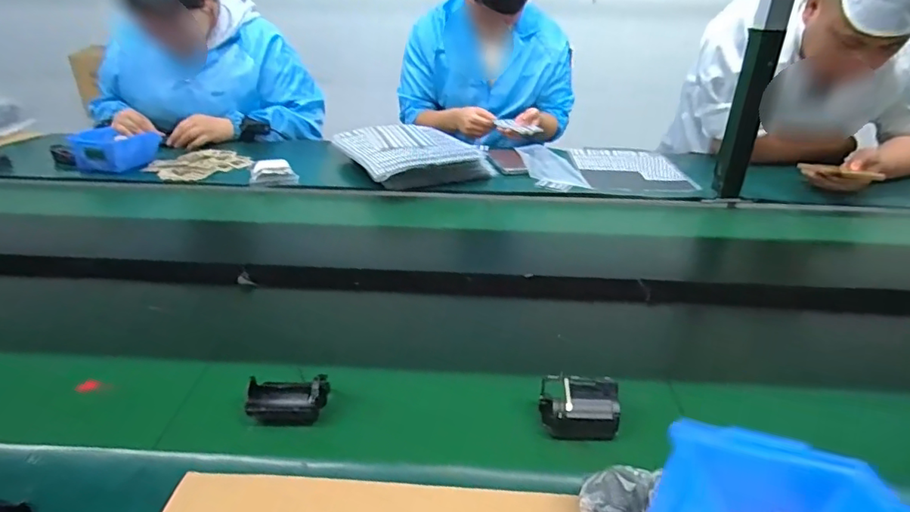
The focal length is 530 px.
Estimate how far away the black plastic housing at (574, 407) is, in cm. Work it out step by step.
Opposite edges: (538, 407), (620, 407)
Physical size ≈ 7.8 cm
Size in pixels = 620 − 538 = 82 px
Distance from the camera = focal length × physical size ÷ size in pixels = 530 × 7.8 ÷ 82 = 50.4 cm
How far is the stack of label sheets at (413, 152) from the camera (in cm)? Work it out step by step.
Opposite edges: (331, 140), (494, 173)
Physical size ≈ 37.2 cm
Size in pixels = √((494 − 331)² + (173 − 140)²) = 166 px
Distance from the camera = focal length × physical size ÷ size in pixels = 530 × 37.2 ÷ 166 = 118.8 cm
